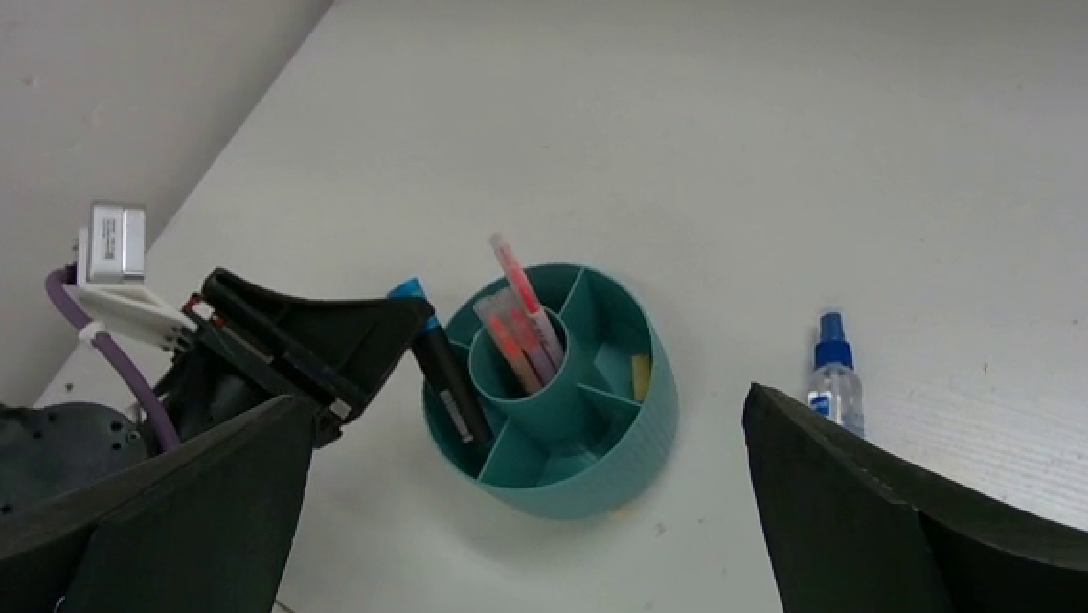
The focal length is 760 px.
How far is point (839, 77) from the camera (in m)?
0.594
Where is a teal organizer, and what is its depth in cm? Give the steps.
Position in the image: (577, 449)
Edges: (436, 441), (664, 350)
Size in the image = √((664 - 436)² + (441 - 350)²) = 245 px
Physical size ≈ 14.7 cm
Distance = focal length · physical size / size in the image = 760 · 14.7 / 245 = 45.6 cm
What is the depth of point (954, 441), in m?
0.439
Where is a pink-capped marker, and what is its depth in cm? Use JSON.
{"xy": [514, 271], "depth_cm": 42.3}
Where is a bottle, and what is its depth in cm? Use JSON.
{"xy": [832, 363], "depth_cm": 46.2}
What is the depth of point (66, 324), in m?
0.780
